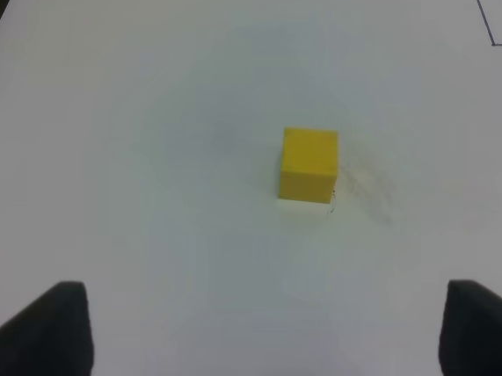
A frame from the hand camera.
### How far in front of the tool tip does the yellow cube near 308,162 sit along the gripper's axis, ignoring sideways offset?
24.5 centimetres

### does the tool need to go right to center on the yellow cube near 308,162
yes

